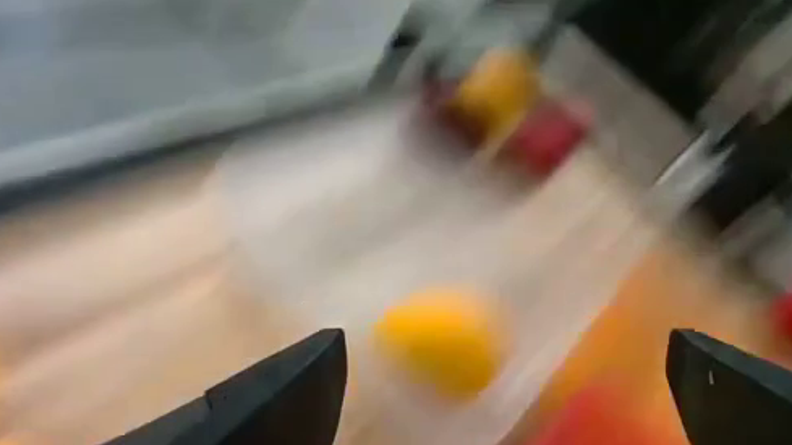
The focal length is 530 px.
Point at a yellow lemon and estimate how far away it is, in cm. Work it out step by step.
Position in the image: (438, 332)
Edges: (393, 308), (499, 367)
Span in pixels = √((499 − 393)² + (367 − 308)²) = 121 px
Real span ≈ 8.2 cm
Distance = focal length × real span ÷ span in pixels = 530 × 8.2 ÷ 121 = 35.9 cm
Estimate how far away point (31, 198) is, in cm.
32.6
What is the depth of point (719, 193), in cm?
70.7
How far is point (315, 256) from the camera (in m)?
0.392
